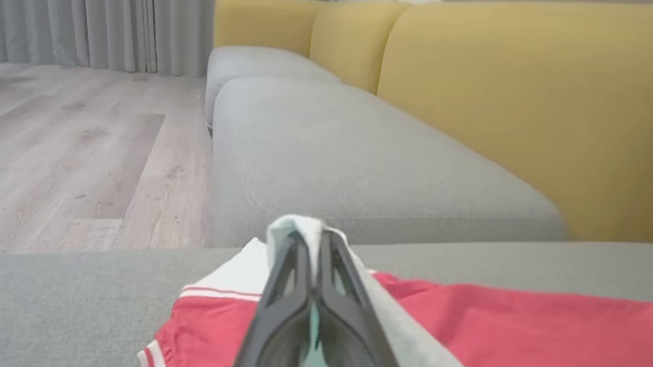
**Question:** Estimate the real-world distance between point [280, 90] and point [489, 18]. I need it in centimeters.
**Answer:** 58.4 centimeters

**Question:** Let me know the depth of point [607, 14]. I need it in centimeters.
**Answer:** 75.7 centimeters

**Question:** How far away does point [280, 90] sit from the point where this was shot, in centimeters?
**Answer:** 122.1 centimeters

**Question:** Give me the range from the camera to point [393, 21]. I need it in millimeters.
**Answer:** 1600 millimeters

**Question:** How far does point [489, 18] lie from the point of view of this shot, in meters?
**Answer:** 1.044 meters

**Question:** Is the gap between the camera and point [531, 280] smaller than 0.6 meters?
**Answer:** yes

